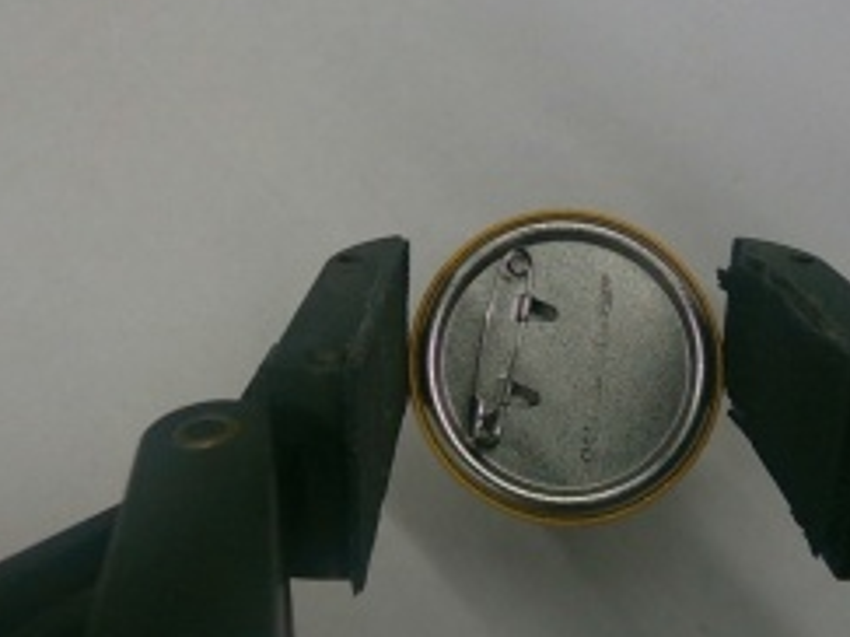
| the round pin badge at (564, 372) distance from lens | 97 millimetres |
| the safety pin at (501, 351) distance from lens | 98 millimetres |
| width (the round pin badge at (564, 372)) | 39 millimetres |
